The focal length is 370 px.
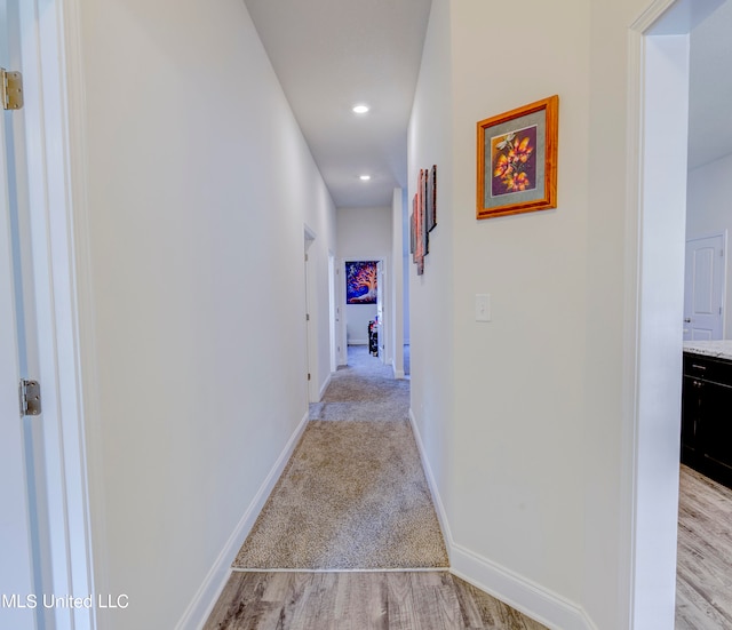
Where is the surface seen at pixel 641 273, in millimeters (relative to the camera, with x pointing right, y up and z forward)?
(821, 123, 1097)

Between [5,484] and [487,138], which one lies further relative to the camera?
[487,138]

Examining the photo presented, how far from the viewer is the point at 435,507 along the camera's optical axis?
217cm

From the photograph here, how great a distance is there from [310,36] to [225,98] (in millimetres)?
920

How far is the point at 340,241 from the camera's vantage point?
6.65m

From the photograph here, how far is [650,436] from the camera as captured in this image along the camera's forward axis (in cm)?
112

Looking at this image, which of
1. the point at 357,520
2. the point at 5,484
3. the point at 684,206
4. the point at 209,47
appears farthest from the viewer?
the point at 357,520

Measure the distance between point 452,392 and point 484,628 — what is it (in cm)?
88

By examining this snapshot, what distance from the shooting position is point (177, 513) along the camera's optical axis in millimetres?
1280

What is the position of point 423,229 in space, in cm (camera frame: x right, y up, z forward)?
(41, 60, 258)

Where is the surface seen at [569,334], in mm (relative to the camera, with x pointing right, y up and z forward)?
(756, -72, 1367)

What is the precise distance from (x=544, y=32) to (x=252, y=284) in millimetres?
1747

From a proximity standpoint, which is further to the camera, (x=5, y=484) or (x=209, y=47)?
(x=209, y=47)

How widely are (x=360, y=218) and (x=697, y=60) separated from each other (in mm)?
4824

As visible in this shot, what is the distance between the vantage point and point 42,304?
86cm

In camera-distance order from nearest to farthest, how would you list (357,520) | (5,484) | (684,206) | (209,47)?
(5,484)
(684,206)
(209,47)
(357,520)

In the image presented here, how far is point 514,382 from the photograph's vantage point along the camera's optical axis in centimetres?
149

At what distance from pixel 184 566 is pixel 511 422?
4.40ft

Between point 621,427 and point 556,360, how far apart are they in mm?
304

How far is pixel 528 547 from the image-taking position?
4.81 feet

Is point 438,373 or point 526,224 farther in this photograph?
point 438,373

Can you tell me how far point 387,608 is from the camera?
148 cm

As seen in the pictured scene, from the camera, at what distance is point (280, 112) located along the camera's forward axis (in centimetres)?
283
